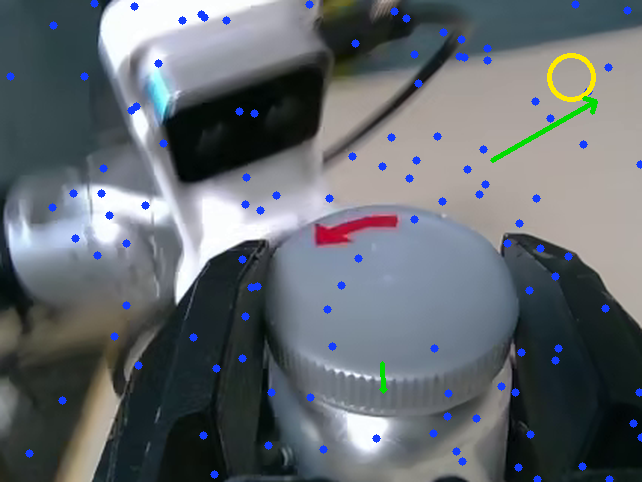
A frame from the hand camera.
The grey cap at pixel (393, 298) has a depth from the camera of 4.3 inches.
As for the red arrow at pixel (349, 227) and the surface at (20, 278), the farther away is the surface at (20, 278).
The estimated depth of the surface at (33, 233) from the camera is 9.9 inches.
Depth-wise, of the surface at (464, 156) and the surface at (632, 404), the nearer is the surface at (632, 404).
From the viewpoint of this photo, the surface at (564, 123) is 20.4 inches away.
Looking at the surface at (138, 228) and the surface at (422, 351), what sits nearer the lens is the surface at (422, 351).
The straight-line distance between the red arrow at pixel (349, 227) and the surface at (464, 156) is 15.9 inches.
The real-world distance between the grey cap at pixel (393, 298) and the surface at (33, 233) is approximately 7.7 inches.
